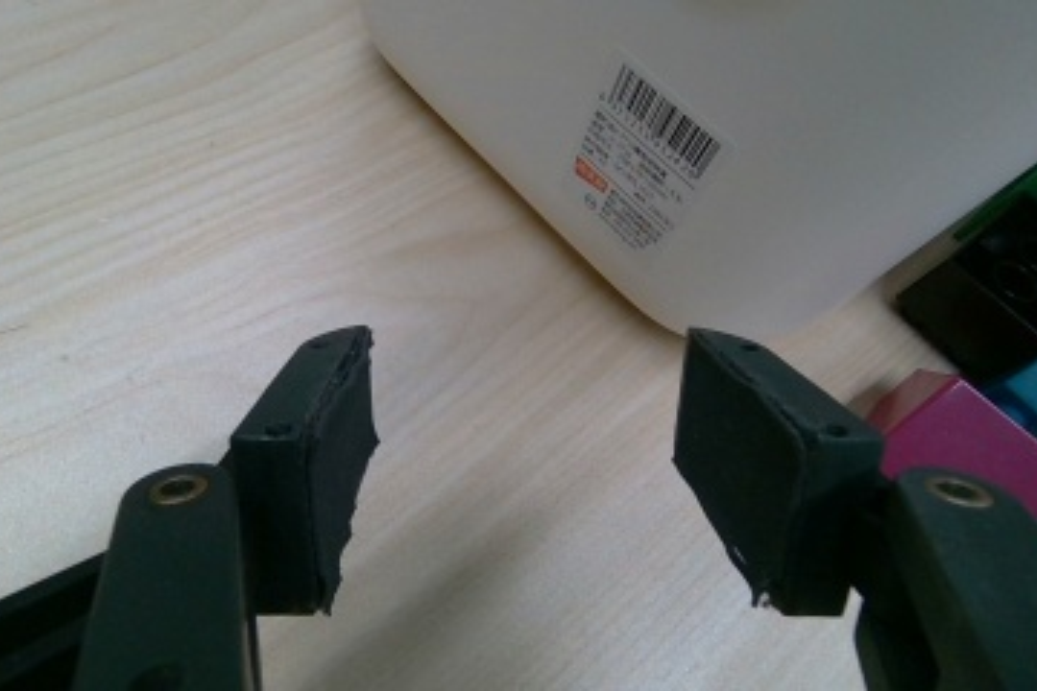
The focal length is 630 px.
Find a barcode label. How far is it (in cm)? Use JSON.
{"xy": [635, 96], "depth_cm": 11.9}
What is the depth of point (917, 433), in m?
0.140
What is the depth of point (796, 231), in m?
0.114
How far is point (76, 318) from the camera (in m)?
0.145
